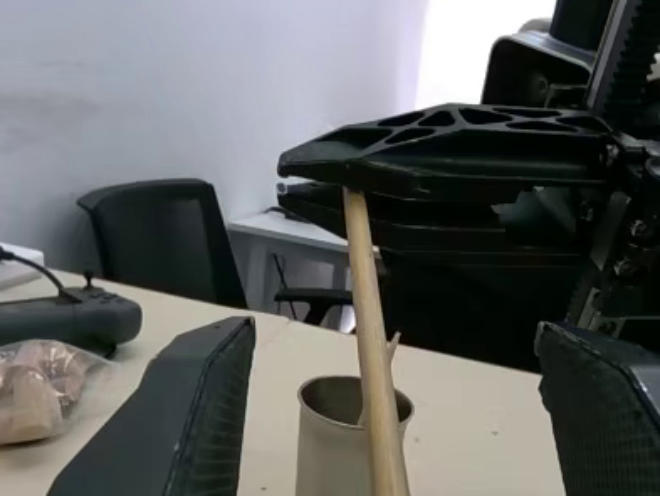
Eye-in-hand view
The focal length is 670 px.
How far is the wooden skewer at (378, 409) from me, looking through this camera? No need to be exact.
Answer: Roughly 93 mm.
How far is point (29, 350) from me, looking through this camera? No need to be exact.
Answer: Roughly 467 mm.
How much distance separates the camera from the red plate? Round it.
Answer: No red plate in view, so I can't say.
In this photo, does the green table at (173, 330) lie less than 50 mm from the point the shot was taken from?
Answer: I can't tell, because I don't see any green table.
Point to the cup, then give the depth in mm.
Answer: (340, 468), 343 mm
